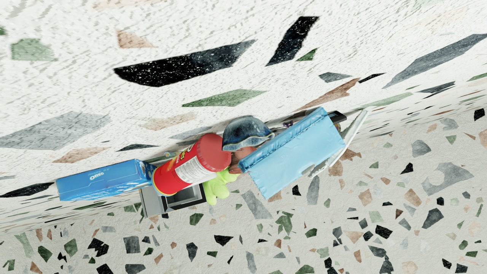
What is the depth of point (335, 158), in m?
0.992
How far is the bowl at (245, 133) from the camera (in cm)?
69.9
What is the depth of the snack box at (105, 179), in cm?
92.7
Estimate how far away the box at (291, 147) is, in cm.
80.9
